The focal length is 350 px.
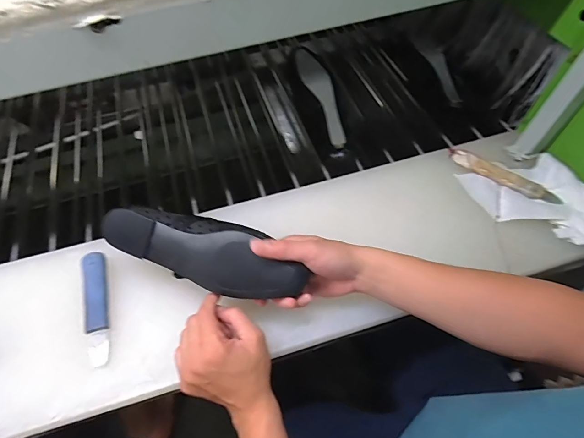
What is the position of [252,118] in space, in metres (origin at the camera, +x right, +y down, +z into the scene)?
(-0.123, -0.309, 1.060)

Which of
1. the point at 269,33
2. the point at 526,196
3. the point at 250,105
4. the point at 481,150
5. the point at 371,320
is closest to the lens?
the point at 371,320

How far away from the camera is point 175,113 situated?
3.756 feet

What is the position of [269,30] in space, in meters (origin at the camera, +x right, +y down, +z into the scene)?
(-0.047, -0.371, 0.679)

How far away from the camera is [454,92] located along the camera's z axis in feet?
2.36

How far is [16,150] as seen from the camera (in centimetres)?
107.2

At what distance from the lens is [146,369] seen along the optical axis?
1.416ft

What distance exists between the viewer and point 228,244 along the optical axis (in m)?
0.42

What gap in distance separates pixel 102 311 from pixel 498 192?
24.05 inches

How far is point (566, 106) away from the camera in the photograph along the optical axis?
541mm

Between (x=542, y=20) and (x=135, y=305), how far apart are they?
73.0 cm

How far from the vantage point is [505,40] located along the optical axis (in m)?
0.67

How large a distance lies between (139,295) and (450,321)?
401mm

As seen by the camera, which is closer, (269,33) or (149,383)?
(149,383)

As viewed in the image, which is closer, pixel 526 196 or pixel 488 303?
pixel 488 303

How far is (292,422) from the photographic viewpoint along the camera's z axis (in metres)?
0.51

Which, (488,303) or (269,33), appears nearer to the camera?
(488,303)

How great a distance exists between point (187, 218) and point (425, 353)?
1.577 ft

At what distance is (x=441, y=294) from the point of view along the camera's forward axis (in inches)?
16.49

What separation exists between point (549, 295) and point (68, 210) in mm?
1178

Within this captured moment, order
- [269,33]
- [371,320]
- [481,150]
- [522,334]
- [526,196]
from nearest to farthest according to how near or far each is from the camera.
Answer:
[522,334] → [371,320] → [526,196] → [481,150] → [269,33]

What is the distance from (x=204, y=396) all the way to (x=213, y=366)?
0.06 metres

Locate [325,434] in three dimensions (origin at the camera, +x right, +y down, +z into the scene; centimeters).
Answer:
(4.5, 30.1, 50.1)
